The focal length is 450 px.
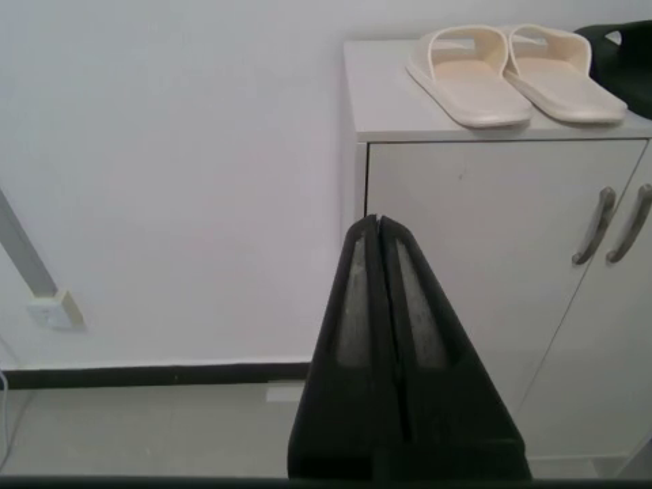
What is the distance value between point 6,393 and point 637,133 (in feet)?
4.334

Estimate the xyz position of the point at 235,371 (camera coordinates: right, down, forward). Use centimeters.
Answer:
(-21.7, 30.4, 105.8)

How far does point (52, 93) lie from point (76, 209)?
206mm

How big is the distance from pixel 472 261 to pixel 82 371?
959 mm

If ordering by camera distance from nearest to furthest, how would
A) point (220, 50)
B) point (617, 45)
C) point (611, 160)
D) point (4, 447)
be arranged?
point (611, 160), point (617, 45), point (220, 50), point (4, 447)

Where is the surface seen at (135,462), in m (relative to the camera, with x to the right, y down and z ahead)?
(-0.418, 0.477, 0.965)

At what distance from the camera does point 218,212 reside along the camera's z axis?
796 millimetres

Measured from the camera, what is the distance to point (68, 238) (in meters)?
0.822

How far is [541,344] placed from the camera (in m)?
0.601

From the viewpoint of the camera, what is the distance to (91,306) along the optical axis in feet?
3.044

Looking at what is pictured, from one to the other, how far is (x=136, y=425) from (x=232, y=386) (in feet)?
0.753

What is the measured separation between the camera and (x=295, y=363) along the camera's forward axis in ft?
3.469

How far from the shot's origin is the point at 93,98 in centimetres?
67.1

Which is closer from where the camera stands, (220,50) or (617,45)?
(617,45)

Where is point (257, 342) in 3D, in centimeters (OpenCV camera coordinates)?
(-15.8, 22.6, 101.7)

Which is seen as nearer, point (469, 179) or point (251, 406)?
point (469, 179)

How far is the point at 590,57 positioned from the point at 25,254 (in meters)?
0.946

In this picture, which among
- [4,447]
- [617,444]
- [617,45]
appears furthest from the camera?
[4,447]

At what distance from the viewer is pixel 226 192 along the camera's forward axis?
2.532 feet

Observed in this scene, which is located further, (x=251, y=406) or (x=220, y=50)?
(x=251, y=406)

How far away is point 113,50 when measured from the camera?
63.4 centimetres

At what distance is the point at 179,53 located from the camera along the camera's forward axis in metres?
0.640

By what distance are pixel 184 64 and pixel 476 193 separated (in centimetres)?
46.5
